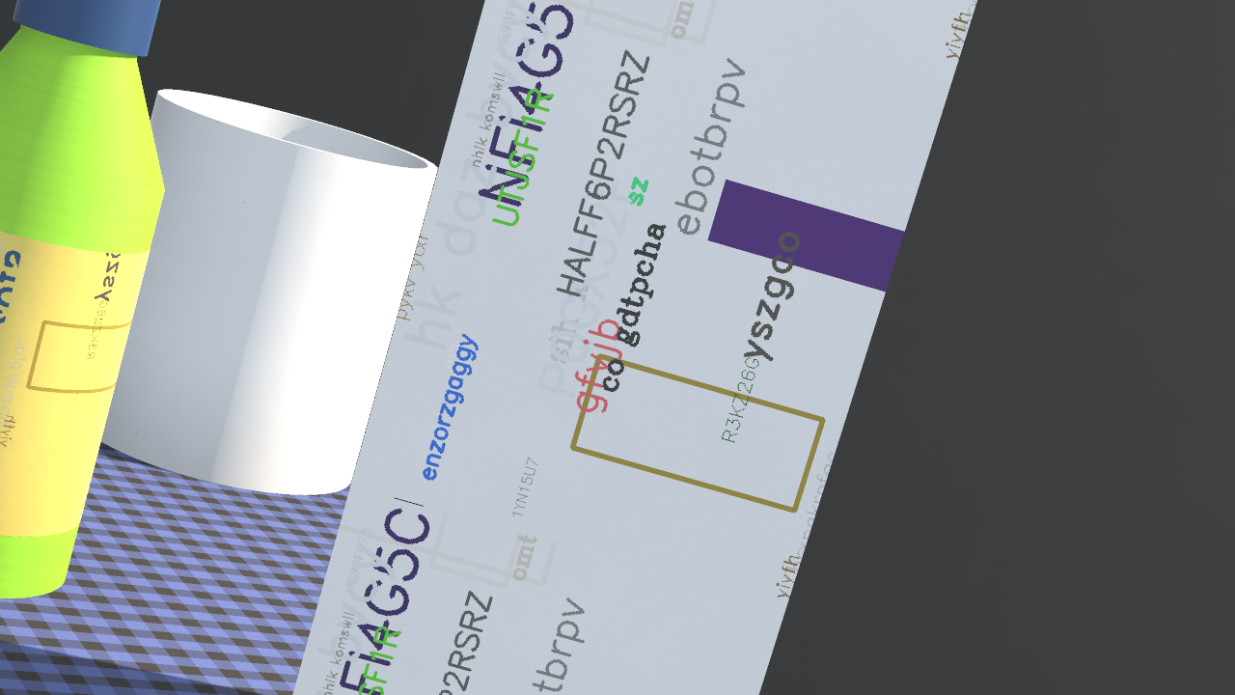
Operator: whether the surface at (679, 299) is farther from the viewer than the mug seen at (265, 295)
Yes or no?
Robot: No
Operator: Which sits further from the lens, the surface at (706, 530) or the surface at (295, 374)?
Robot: The surface at (295, 374).
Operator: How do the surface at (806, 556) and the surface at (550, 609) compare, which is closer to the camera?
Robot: Pretty sure it's the surface at (550, 609).
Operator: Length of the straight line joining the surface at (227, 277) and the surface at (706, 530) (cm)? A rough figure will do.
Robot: Around 33cm.
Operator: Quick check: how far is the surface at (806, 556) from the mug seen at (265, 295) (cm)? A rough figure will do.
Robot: Looks like 231cm.
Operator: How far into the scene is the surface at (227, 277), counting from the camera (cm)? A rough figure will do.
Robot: Roughly 60cm.
